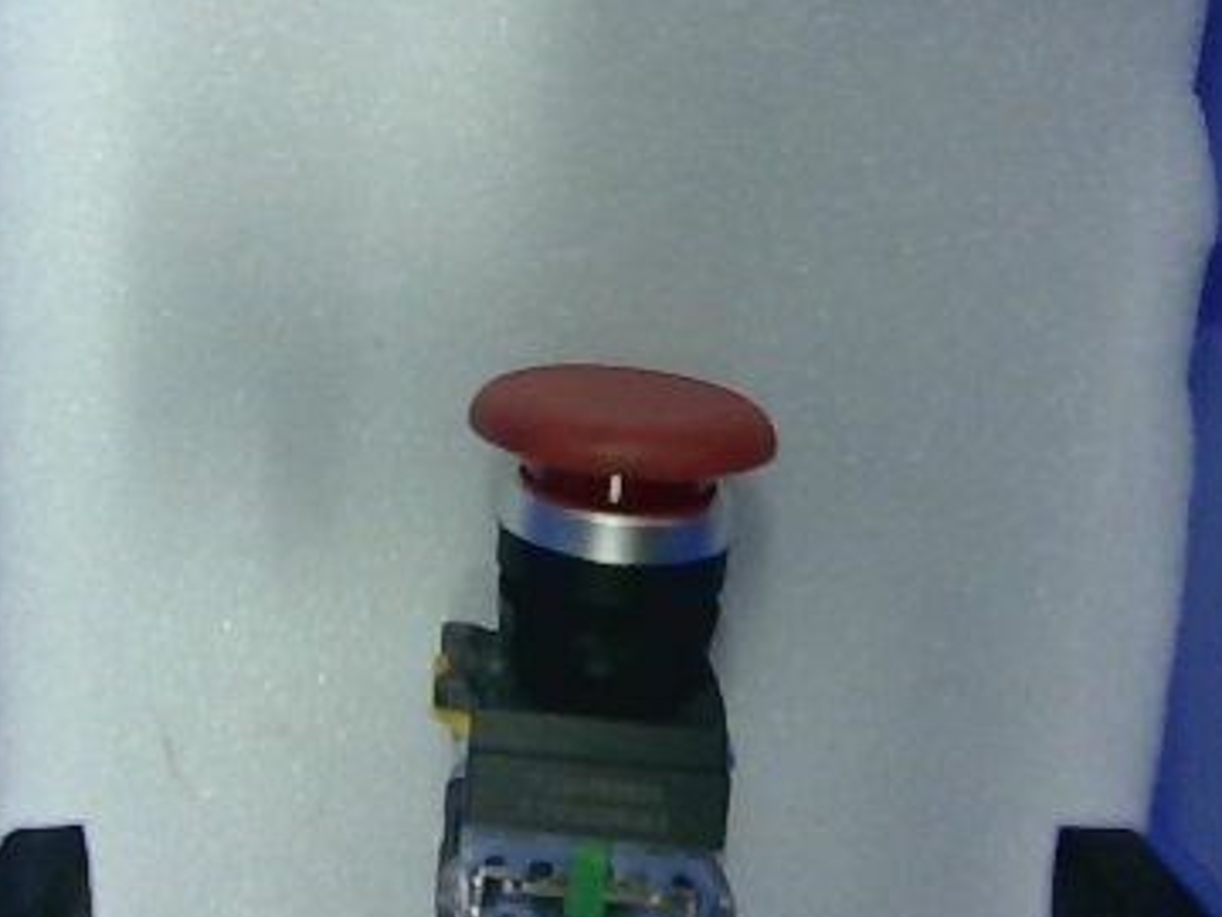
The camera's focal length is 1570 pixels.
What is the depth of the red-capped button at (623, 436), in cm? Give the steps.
True size ≈ 3.6 cm
Edge pixels: (476, 429), (774, 445)
Size in the image = √((774 − 476)² + (445 − 429)²) = 298 px
Depth = focal length × true size / size in the image = 1570 × 3.6 / 298 = 19.0 cm
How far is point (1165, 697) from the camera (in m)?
0.219
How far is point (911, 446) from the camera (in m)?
0.217
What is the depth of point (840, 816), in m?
0.224
